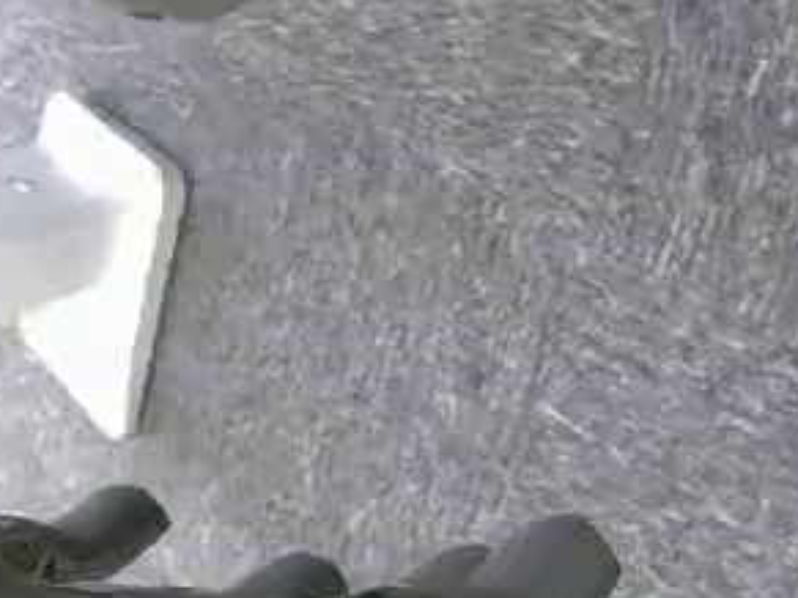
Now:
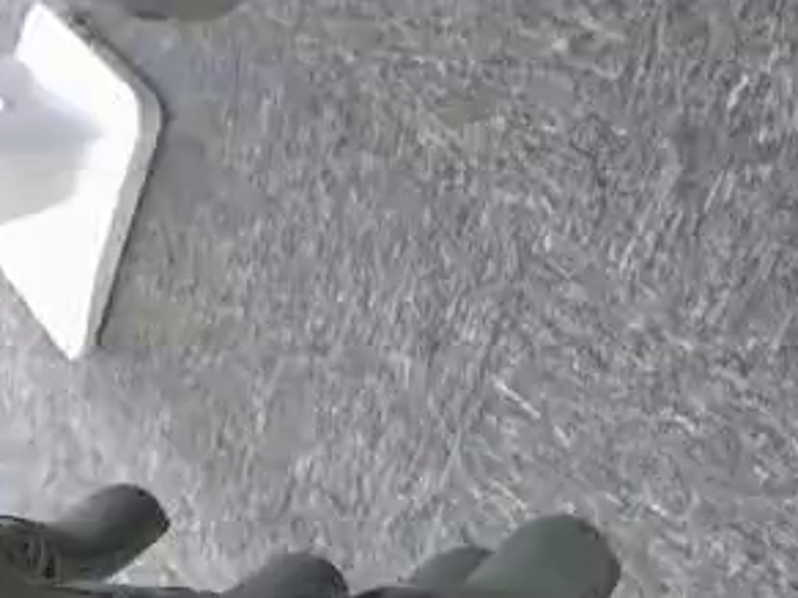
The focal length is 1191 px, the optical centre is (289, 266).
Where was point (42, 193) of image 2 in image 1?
[73, 272]
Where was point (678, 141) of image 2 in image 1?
[704, 136]
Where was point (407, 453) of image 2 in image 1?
[461, 495]
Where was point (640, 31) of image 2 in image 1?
[651, 32]
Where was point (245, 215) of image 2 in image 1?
[276, 272]
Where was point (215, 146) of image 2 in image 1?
[240, 208]
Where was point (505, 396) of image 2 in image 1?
[556, 421]
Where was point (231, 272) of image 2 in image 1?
[267, 332]
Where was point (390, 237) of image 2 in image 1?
[423, 275]
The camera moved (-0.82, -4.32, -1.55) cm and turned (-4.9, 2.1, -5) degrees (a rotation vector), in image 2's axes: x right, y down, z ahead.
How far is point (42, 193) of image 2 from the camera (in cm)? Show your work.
Same point in image 1: (73, 272)
Lens distortion: small
With the camera's turn undone = (73, 272) rotated by (4.9, -2.1, 5) degrees = (31, 149)
Disparity in y = 149 - 193 = -44 px
Pixels from centre = 149 - 266 = -117 px
Depth = (focal length * move down - pixels from centre * move ahead) / disparity = (1191 * (-4.32) - (-117) * (-1.55)) / (-44) = (-5145.12 - 181.35) / (-44) = -5326.47 / (-44) = 121.1 cm
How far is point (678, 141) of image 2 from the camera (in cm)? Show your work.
Same point in image 1: (704, 136)
Lens distortion: small
With the camera's turn undone = (704, 136) rotated by (4.9, -2.1, 5) degrees = (674, 69)
Disparity in y = 69 - 141 = -72 px
Pixels from centre = 69 - 266 = -197 px
Depth = (focal length * move down - pixels from centre * move ahead) / disparity = (1191 * (-4.32) - (-197) * (-1.55)) / (-72) = (-5145.12 - 305.35) / (-72) = -5450.47 / (-72) = 75.7 cm
